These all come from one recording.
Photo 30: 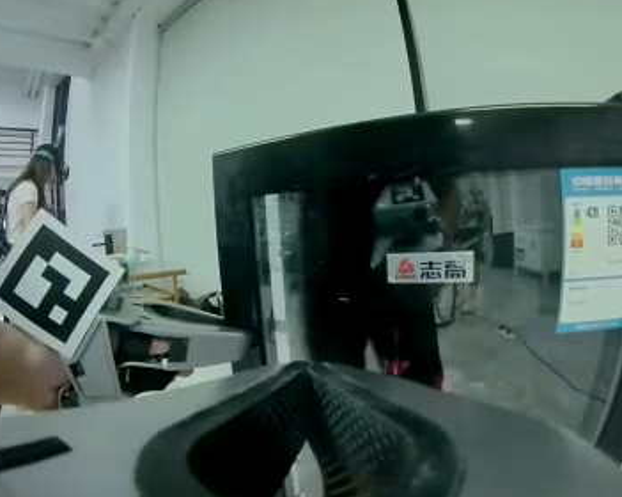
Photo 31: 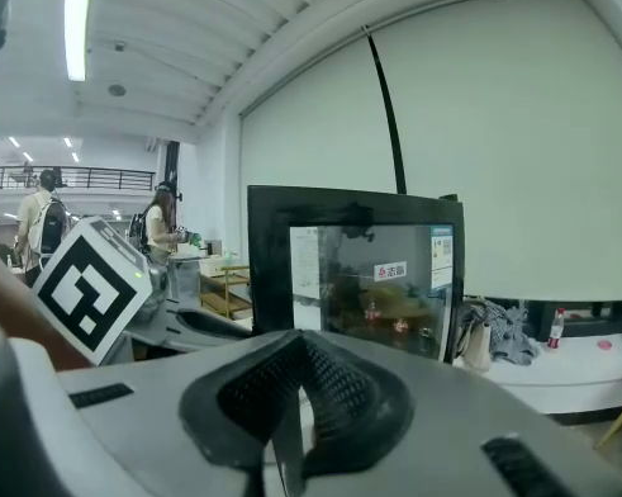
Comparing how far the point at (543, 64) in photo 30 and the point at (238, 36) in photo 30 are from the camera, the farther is the point at (238, 36) in photo 30.
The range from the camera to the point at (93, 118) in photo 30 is 189.5 cm.
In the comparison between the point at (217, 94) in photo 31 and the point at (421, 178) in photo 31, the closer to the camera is the point at (421, 178) in photo 31.
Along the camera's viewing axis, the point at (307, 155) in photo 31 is 142.1 cm out.
